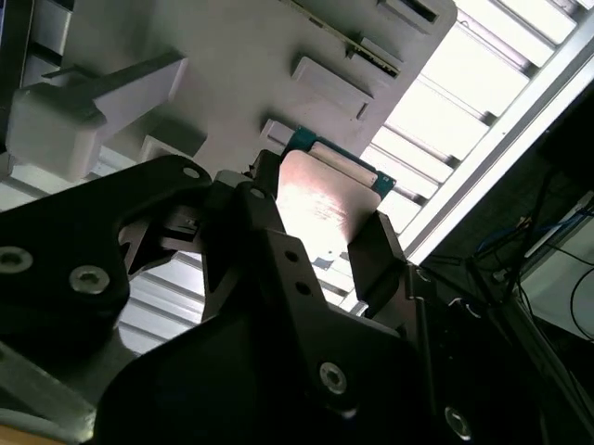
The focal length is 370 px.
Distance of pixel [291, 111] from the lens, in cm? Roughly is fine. 27 cm.
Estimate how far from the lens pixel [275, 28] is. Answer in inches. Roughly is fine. 9 in.
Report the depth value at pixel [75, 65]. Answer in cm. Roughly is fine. 25 cm.
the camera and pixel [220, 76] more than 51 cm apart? No.
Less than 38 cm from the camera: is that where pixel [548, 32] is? Yes.
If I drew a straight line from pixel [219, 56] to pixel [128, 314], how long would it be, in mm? 282 mm.
